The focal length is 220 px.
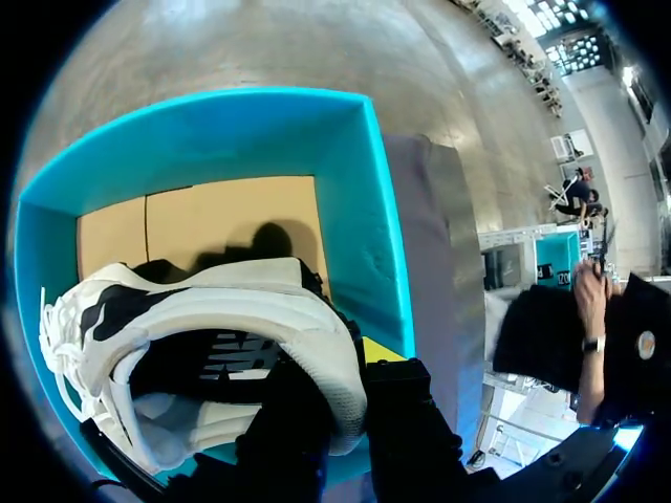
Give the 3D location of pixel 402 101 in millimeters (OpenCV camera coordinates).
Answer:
(399, -1206, 1354)

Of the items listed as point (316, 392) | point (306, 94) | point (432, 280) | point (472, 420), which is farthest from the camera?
point (472, 420)

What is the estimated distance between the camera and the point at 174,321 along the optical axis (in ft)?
0.207

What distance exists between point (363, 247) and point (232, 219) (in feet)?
0.470

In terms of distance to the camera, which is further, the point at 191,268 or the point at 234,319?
the point at 191,268

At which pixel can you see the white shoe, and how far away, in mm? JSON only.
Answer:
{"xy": [210, 303], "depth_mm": 70}

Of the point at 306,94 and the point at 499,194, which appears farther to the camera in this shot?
the point at 499,194

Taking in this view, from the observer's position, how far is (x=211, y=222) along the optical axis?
0.646 feet

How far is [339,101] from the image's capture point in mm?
121

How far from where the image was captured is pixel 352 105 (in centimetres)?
12.7

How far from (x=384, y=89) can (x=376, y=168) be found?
1693 millimetres

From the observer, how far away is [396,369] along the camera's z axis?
0.247 ft

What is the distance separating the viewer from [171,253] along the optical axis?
0.582 feet

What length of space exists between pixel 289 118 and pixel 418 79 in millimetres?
2143

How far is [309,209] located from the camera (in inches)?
9.51

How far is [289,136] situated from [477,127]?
248.9 centimetres

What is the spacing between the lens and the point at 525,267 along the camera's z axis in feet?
2.235

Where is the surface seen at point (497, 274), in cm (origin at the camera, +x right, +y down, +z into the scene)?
(68.2, 7.5, 85.8)
